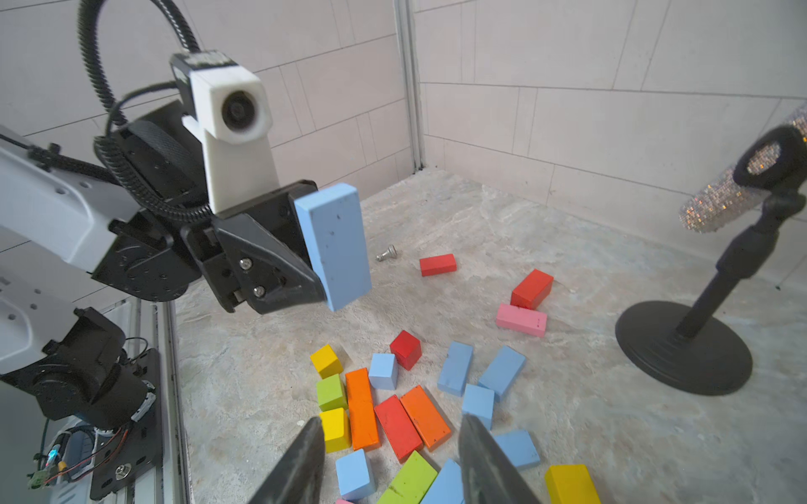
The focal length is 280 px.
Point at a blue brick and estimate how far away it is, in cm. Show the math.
Pixel: (354, 475)
Opposite edges: (338, 482), (370, 470)
Apparent span = √((370 - 338)² + (482 - 470)²) = 34 px
True span ≈ 3.2 cm
Depth = focal length · true span / apparent span = 280 · 3.2 / 34 = 26.4 cm
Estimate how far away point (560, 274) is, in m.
0.451
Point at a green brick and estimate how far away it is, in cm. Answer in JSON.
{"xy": [416, 476], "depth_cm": 27.6}
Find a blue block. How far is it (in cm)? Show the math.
Pixel: (329, 211)
Opposite edges: (323, 190), (355, 299)
Apparent span = √((355 - 323)² + (299 - 190)²) = 114 px
True span ≈ 6.2 cm
Depth = focal length · true span / apparent span = 280 · 6.2 / 114 = 15.2 cm
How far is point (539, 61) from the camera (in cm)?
48.0
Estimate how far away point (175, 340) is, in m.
0.500
